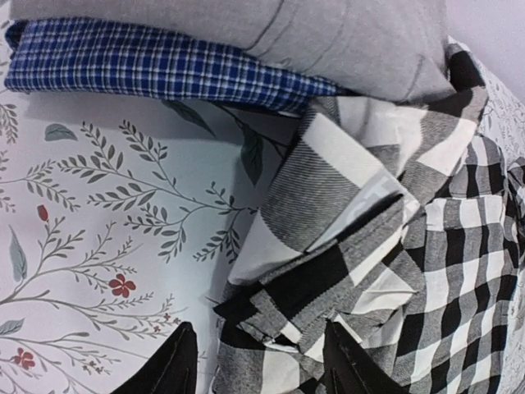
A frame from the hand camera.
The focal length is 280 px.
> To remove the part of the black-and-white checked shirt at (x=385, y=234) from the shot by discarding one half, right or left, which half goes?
right
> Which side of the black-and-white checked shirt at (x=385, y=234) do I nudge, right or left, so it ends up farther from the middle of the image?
left
